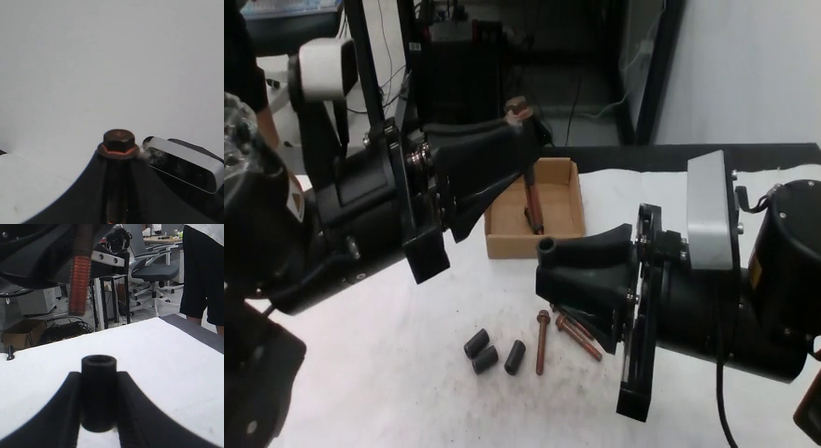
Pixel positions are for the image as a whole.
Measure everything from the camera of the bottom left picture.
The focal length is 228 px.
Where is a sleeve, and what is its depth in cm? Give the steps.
Position in the image: (99, 387)
Edges: (98, 354), (98, 432)
Span in pixels = 432 - 354 = 78 px
Actual span ≈ 3.6 cm
Distance from the camera = focal length * actual span / span in pixels = 228 * 3.6 / 78 = 10.5 cm
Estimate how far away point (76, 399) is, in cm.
9.5
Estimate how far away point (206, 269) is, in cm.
138.5
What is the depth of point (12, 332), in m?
2.077
